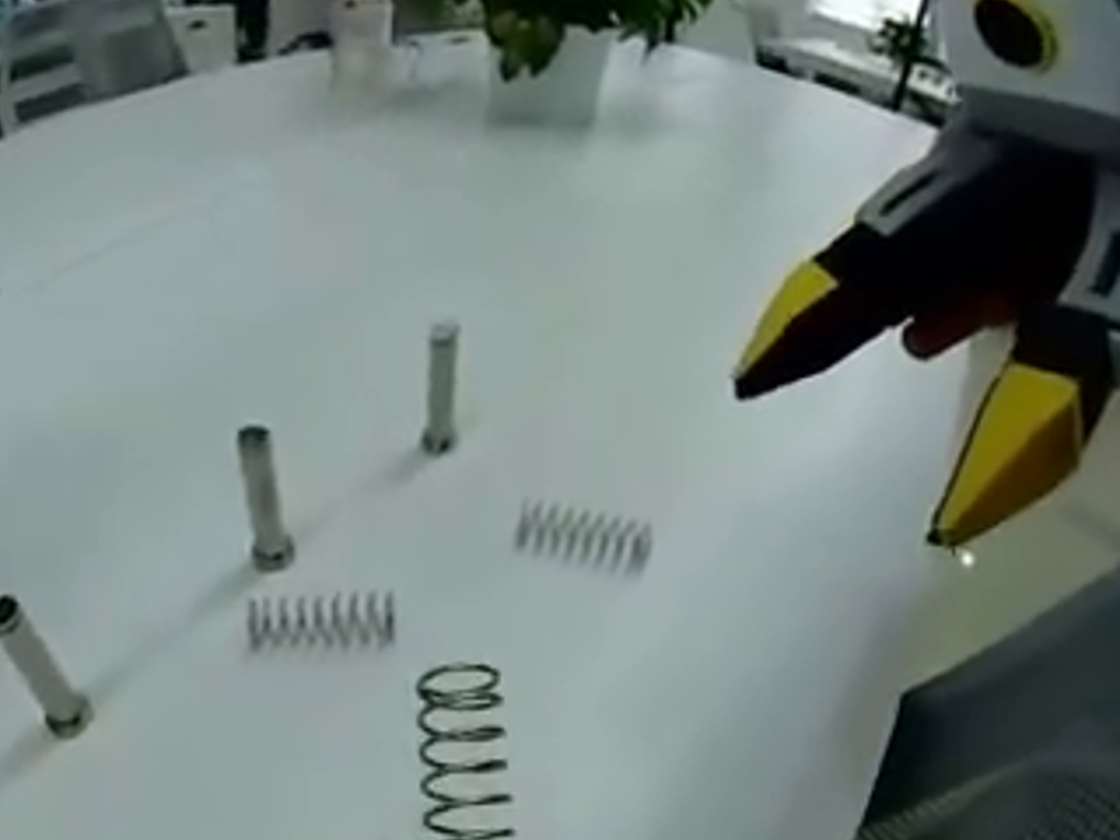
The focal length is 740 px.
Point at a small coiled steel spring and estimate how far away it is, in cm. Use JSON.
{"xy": [568, 533], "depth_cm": 29.5}
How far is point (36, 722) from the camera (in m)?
0.21
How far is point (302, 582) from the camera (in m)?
0.27
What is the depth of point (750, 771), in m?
0.22
